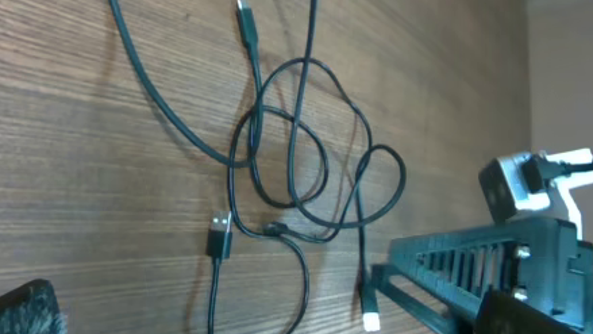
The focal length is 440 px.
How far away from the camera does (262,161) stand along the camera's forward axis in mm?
305

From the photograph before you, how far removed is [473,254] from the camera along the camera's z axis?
0.784ft

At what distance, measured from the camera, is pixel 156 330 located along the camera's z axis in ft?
0.782

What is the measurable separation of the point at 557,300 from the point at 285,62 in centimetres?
22.3

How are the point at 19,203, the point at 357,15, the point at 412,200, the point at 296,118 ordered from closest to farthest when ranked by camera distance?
the point at 19,203 → the point at 296,118 → the point at 357,15 → the point at 412,200

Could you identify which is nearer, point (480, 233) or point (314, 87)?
point (480, 233)

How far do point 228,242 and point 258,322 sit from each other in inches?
2.68

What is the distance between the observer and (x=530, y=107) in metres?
0.878

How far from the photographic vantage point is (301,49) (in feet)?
1.119

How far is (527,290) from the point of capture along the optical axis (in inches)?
8.71

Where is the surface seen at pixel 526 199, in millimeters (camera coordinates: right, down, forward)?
(142, 20, 278)

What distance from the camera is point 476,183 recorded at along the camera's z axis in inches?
24.83

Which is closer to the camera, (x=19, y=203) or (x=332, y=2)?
(x=19, y=203)

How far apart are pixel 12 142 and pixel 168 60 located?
9.5 cm

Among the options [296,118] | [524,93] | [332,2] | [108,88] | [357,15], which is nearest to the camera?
[108,88]

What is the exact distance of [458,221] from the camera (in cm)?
57.8

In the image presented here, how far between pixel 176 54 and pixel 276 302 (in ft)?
0.593

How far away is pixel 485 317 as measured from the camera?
9.6 cm

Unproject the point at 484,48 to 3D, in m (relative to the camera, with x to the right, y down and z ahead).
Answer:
(0.286, -0.182, 0.677)

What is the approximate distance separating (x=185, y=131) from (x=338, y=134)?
0.158m

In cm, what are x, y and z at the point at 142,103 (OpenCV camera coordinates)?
(-8.4, -3.5, 23.4)

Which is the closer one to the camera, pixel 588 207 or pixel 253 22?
pixel 253 22

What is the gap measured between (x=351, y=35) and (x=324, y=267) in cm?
20.5
